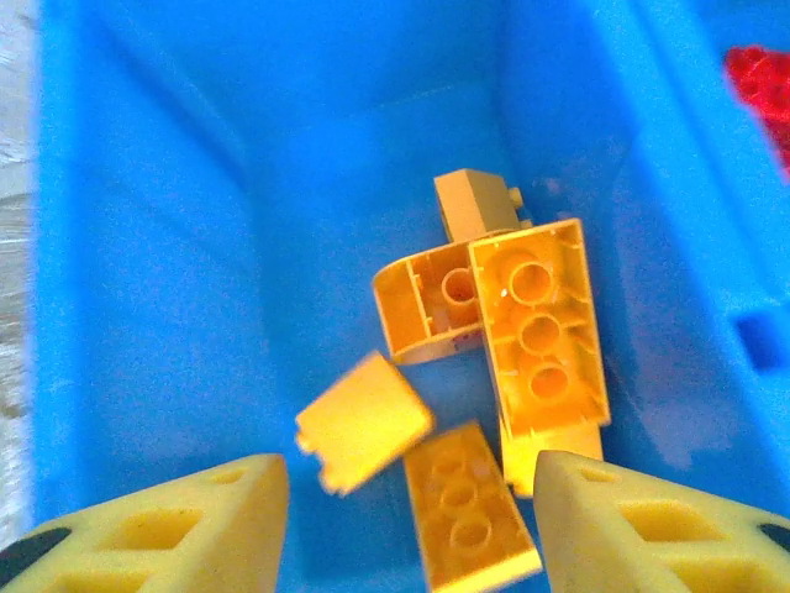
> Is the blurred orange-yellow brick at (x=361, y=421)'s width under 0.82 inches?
No
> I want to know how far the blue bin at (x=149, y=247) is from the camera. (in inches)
5.8 inches
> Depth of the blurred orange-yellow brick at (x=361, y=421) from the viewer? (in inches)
6.6 inches
